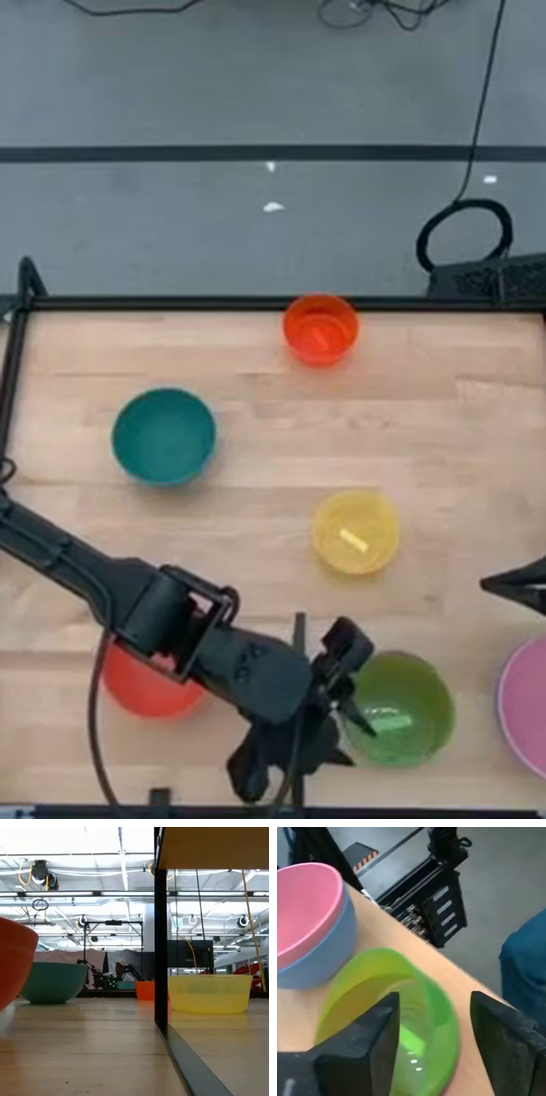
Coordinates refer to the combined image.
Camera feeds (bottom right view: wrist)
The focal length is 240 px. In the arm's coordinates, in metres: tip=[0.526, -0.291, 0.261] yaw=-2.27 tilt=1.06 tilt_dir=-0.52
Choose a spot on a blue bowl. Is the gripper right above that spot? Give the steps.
Blue bowl: at (316, 954)
Where the gripper would land: (469, 1069)
Offset right in the picture ≈ -0.123 m
Offset up in the picture ≈ 0.099 m
Picture right, in the arm's axes = (cos(yaw), sin(yaw)) = (cos(-2.27), sin(-2.27)) = (-0.644, -0.765)
Picture up, in the arm's axes = (-sin(yaw), cos(yaw)) = (0.765, -0.644)
Move = offset right · picture right + offset up · picture up = -0.123 · (-0.644, -0.765) + 0.099 · (0.765, -0.644) = (0.155, 0.030) m
New position = tip + move = (0.526, -0.291) + (0.155, 0.030) = (0.681, -0.261) m
Length of the move = √(0.155² + 0.030²) = 0.158 m
Lined up (within 0.02 m)? 0.158 ≥ 0.02, so no
